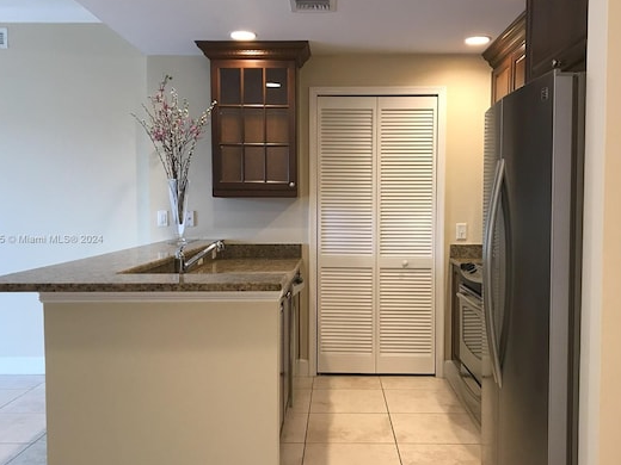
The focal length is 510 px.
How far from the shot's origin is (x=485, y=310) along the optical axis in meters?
2.10

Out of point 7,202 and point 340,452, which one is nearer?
point 340,452

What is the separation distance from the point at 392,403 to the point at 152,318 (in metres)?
2.04

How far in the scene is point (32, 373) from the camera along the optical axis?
13.2 ft

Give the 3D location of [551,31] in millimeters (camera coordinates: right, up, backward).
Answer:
(947, 791, -1977)

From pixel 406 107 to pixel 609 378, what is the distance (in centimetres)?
265

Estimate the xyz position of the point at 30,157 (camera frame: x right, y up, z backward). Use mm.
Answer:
(-2121, 565, -3972)

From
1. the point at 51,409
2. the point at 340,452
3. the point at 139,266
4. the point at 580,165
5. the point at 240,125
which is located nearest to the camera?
the point at 580,165

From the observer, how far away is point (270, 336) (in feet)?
6.04

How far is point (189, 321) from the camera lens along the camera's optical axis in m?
1.86

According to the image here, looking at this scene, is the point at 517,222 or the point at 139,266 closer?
the point at 517,222

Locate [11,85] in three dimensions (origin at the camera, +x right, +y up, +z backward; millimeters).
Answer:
(-2250, 1110, -3958)

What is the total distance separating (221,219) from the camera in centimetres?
386

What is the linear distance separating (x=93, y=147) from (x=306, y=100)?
1.66m

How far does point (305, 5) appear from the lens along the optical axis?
108 inches

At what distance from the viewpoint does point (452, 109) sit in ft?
12.3

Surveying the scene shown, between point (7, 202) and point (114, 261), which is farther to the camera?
point (7, 202)

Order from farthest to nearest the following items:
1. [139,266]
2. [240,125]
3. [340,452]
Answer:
[240,125]
[340,452]
[139,266]

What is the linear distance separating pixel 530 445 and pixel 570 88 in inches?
48.0

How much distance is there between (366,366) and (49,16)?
3.55 metres

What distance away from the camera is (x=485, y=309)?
2105 millimetres

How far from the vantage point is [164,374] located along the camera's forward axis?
1872mm

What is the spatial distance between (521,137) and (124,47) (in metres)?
3.22
